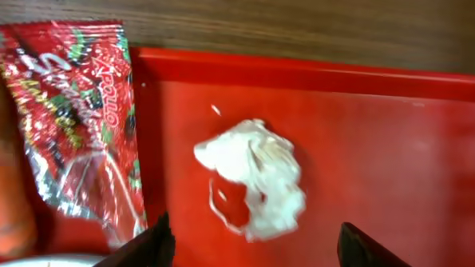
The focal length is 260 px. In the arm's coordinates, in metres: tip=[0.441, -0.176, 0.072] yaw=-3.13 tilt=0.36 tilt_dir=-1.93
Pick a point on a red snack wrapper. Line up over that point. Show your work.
Red snack wrapper: pixel (76, 120)
Spot straight below the gripper: (241, 188)
Offset right in the picture ≈ -0.086 m
Offset up in the picture ≈ 0.041 m
Picture right, in the arm's axes = (cos(yaw), sin(yaw)) = (cos(-3.13), sin(-3.13)) = (-1.000, -0.012)
Picture up, in the arm's axes = (-sin(yaw), cos(yaw)) = (0.012, -1.000)
Move = offset right * picture right + offset up * picture up = -0.086 * (-1.000, -0.012) + 0.041 * (0.012, -1.000) = (0.086, -0.040) m
Target = tip + move = (0.441, -0.176) + (0.086, -0.040) = (0.527, -0.216) m
Length of the move = sqrt(0.086^2 + (-0.040)^2) = 0.095 m
Already lined up (within 0.02 m)? 0.095 >= 0.02, so no
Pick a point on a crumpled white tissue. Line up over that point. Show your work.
Crumpled white tissue: pixel (255, 176)
Spot straight below the gripper: (241, 188)
Offset right in the picture ≈ 0.007 m
Offset up in the picture ≈ 0.010 m
Picture right, in the arm's axes = (cos(yaw), sin(yaw)) = (cos(-3.13), sin(-3.13)) = (-1.000, -0.012)
Picture up, in the arm's axes = (-sin(yaw), cos(yaw)) = (0.012, -1.000)
Move = offset right * picture right + offset up * picture up = 0.007 * (-1.000, -0.012) + 0.010 * (0.012, -1.000) = (-0.007, -0.010) m
Target = tip + move = (0.441, -0.176) + (-0.007, -0.010) = (0.434, -0.186) m
Length of the move = sqrt((-0.007)^2 + (-0.010)^2) = 0.012 m
Already lined up (within 0.02 m)? 0.012 < 0.02, so yes
